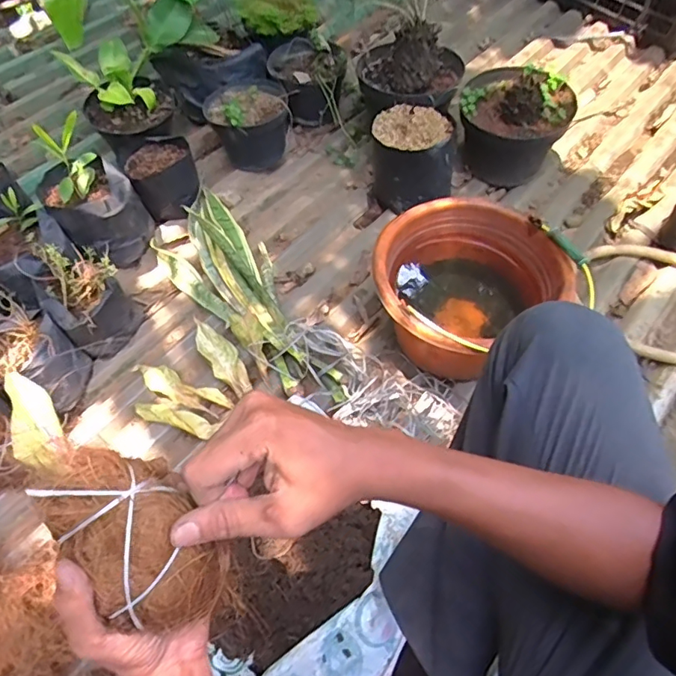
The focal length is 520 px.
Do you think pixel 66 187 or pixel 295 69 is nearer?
pixel 66 187

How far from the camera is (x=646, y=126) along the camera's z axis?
127.9 cm

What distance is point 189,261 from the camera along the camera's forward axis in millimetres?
988

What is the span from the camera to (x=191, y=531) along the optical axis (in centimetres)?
28.6

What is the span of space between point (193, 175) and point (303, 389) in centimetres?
49.8

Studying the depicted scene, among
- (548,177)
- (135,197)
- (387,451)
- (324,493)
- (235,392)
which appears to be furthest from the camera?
(548,177)

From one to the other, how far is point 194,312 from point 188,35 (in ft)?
1.791

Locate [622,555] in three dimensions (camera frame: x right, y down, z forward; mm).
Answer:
(181, 138, 333)

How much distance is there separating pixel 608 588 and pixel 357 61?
3.665 feet

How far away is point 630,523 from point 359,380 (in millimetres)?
505

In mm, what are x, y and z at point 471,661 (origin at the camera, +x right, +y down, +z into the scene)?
(127, 307, 497)

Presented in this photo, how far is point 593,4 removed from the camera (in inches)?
61.13

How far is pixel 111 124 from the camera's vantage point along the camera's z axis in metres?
1.024

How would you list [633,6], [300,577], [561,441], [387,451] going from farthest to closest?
[633,6] > [300,577] > [561,441] > [387,451]

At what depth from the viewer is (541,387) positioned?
439 millimetres

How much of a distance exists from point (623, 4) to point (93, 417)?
172.9 centimetres

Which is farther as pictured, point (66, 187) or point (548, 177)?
point (548, 177)

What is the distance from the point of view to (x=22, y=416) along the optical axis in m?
0.286

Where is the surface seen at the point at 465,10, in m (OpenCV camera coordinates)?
(0.363, -0.933, 1.490)

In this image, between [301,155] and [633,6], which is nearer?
[301,155]

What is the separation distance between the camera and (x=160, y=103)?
1.051m

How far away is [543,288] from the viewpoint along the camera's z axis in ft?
2.639

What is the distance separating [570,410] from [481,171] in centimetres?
81.3
